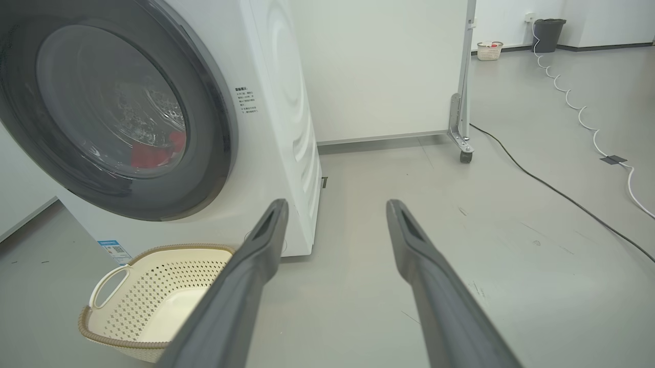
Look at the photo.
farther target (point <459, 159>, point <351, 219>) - Point <459, 159>.
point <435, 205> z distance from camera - 0.783 metres.
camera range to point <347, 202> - 0.869 metres.
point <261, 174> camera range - 0.520 metres.
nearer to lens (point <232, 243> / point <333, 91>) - Point <232, 243>.
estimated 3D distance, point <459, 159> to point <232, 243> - 0.895 metres.
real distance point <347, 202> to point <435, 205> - 0.284 metres.
